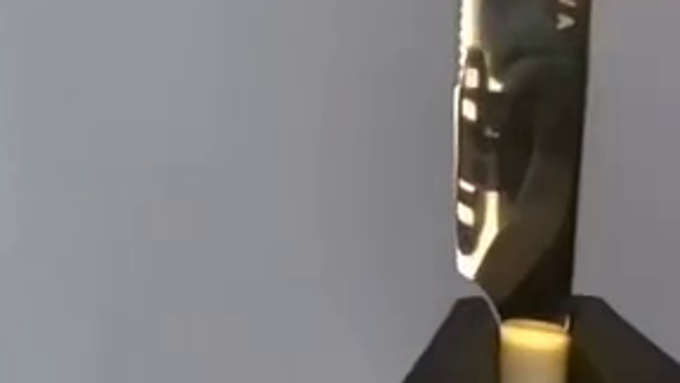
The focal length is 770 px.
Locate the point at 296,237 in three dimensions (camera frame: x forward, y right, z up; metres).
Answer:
(0.161, -0.008, -0.009)

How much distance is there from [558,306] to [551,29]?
0.108 ft

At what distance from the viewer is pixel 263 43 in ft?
0.51

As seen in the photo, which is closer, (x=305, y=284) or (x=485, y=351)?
(x=485, y=351)

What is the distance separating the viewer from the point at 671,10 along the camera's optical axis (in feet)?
0.43

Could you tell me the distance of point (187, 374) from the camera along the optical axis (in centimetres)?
17.4

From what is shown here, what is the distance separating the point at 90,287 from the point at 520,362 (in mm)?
122

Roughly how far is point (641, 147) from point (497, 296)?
0.06 meters

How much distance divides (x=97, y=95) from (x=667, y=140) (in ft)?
0.38

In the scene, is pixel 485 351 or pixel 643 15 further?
pixel 643 15

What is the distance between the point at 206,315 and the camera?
170 mm

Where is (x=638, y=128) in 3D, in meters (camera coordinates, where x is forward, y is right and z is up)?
(0.136, 0.056, 0.012)

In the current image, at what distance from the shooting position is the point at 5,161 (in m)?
0.18

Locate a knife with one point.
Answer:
(525, 93)

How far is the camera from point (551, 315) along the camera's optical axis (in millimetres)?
90

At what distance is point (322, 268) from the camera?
0.526 feet

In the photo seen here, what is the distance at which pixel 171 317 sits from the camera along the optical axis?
0.17 metres

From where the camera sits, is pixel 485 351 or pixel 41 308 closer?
pixel 485 351
